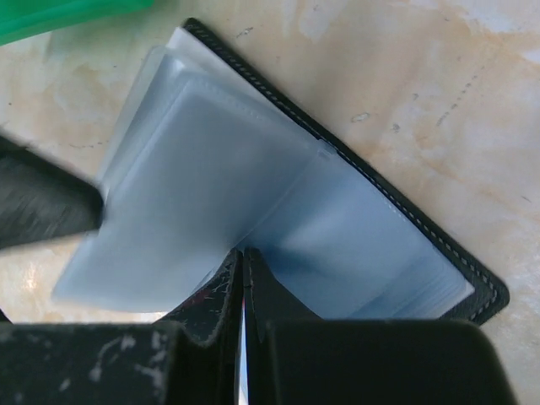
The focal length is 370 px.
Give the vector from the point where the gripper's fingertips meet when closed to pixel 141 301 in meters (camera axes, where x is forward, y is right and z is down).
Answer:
(0.003, -0.045, 0.021)

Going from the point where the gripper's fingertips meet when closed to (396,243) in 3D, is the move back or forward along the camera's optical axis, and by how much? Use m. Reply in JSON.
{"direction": "back", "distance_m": 0.021}

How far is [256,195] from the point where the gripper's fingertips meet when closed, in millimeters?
27

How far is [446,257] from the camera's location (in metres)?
0.123

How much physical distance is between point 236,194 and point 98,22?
0.431 ft

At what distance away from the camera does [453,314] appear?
12.2 cm

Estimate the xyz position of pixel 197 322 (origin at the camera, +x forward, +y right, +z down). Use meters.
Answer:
(0.075, -0.015, 0.025)

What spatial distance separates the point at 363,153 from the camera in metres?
0.134

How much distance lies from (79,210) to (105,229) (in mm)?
22

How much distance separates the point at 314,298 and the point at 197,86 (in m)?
0.088

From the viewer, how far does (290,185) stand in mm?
140

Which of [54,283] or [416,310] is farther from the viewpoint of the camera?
[54,283]

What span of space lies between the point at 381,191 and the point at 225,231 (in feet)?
0.196

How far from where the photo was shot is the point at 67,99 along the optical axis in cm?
20.0

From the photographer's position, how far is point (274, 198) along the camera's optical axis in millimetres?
141

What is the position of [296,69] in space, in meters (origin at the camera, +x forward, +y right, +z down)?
(0.142, 0.010, -0.052)

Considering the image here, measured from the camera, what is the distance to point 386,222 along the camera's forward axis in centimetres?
12.9

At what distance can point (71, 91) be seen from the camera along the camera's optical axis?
19.8cm

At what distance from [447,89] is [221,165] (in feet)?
0.257

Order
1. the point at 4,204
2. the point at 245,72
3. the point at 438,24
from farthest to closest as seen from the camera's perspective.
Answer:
1. the point at 245,72
2. the point at 438,24
3. the point at 4,204

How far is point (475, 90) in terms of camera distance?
11.8cm

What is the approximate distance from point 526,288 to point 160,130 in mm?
122

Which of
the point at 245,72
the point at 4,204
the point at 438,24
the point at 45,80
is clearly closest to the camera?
the point at 4,204

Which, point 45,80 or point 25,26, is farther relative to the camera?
point 45,80

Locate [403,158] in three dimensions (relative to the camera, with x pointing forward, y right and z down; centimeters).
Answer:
(12.8, 4.6, -1.5)

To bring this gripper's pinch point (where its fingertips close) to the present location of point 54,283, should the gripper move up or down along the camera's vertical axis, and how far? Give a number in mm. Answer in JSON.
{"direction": "down", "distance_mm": 28}
